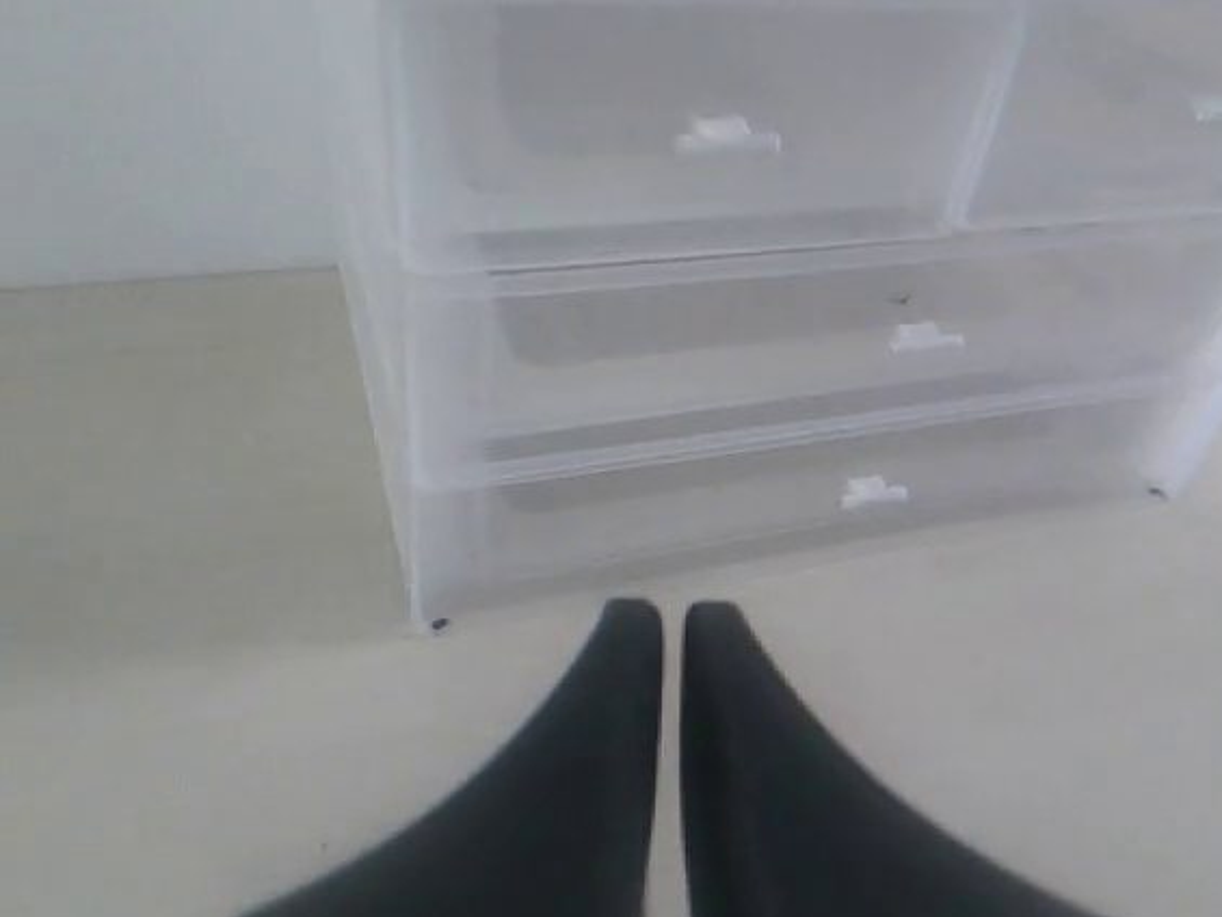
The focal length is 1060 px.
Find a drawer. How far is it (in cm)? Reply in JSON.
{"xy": [574, 133], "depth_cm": 29.1}
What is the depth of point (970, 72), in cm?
32.4
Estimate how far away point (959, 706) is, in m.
0.395
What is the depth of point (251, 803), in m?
0.337
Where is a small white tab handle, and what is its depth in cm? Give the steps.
Location: (708, 135)
Endpoints: (680, 135), (779, 135)
Apparent span = 779 - 680 = 99 px
Actual span: about 3.0 cm
Distance = focal length * actual span / apparent span = 1060 * 3.0 / 99 = 32.1 cm
